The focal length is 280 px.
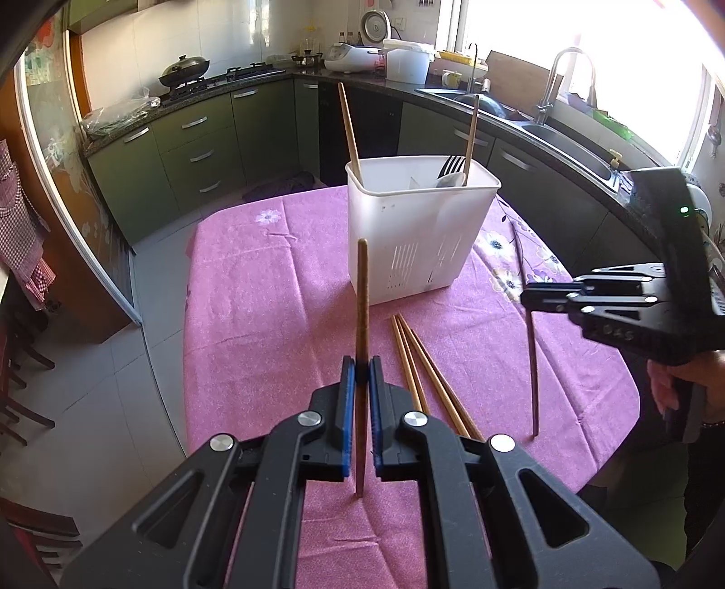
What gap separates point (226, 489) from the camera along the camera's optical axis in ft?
0.168

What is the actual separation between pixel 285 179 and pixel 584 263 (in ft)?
5.886

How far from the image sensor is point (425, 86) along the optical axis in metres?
0.963

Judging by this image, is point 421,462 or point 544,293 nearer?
point 421,462

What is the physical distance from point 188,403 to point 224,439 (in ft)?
0.775

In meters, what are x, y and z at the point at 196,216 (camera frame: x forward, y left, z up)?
(1.516, 1.044, 0.517)

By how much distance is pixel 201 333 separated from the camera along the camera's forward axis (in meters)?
0.293

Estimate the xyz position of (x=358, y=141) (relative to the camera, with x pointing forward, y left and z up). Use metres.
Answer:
(1.196, 0.008, 0.747)

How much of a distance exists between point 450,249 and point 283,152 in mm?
1722

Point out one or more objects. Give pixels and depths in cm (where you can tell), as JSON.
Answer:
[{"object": "sink", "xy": [568, 144], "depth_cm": 74.9}, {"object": "white utensil holder", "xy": [422, 231], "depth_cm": 24.8}, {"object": "brown chopstick", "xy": [361, 295]}]

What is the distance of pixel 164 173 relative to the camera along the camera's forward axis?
3.838ft

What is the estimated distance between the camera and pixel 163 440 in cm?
77.5

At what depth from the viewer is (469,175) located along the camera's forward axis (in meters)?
0.265

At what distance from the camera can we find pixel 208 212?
1563 mm

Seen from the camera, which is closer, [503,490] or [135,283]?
[503,490]

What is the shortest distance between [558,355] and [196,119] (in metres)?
1.728

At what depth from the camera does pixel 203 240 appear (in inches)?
15.43

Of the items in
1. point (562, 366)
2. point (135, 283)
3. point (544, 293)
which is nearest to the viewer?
point (544, 293)
